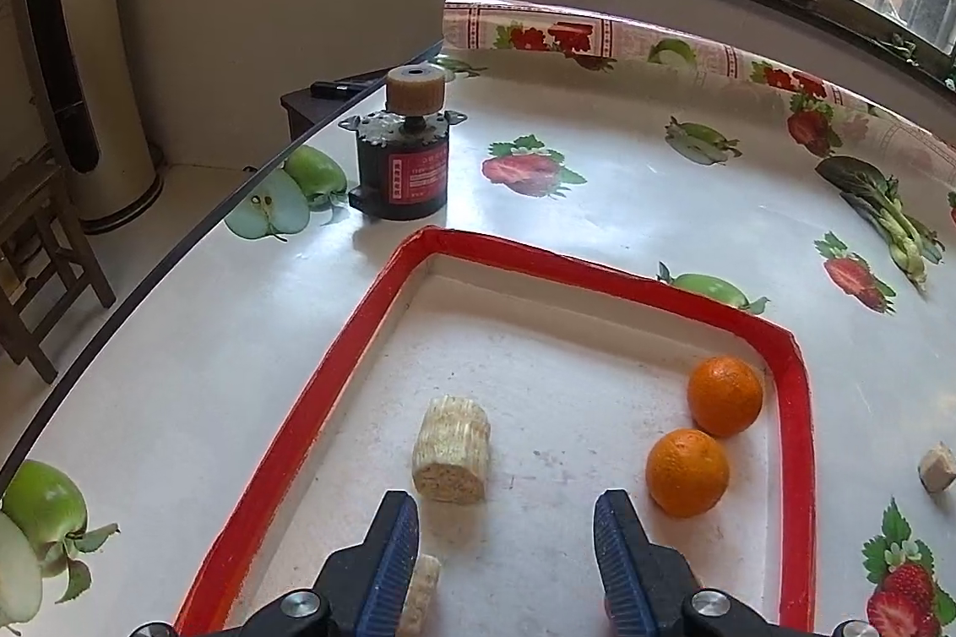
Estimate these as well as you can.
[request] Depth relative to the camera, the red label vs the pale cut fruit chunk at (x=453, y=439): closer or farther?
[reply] farther
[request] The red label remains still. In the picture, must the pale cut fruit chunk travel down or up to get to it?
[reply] up
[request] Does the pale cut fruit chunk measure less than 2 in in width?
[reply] yes
